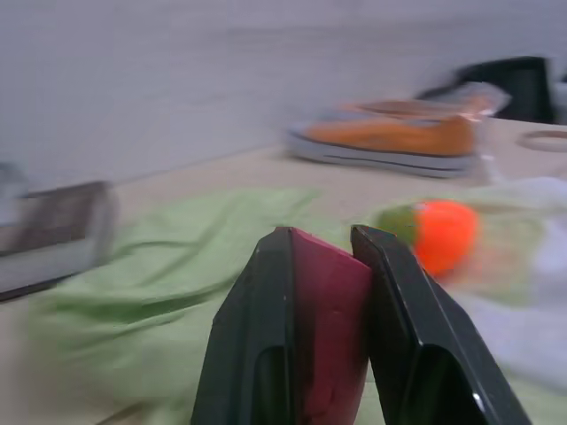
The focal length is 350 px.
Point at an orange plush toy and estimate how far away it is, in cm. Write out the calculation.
Position in the image: (423, 229)
Endpoints: (410, 205), (466, 255)
Size in the image = √((466 − 410)² + (255 − 205)²) = 75 px
Actual size ≈ 5.3 cm
Depth = focal length × actual size ÷ size in the image = 350 × 5.3 ÷ 75 = 24.7 cm
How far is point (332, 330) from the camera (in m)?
0.072
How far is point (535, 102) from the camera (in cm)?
87.9
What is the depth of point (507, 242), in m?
0.276
